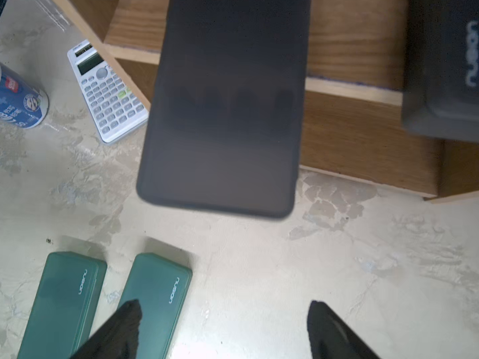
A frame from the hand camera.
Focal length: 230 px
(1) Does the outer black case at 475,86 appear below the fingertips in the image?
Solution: no
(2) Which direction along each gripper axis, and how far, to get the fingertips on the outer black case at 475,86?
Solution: 9.7 cm right, 8.2 cm up, 3.2 cm forward
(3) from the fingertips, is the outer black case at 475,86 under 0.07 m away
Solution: no
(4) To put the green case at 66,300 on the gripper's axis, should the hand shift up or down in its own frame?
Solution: down
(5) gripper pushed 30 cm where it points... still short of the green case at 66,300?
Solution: no
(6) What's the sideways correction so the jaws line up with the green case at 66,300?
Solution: 19.4 cm left
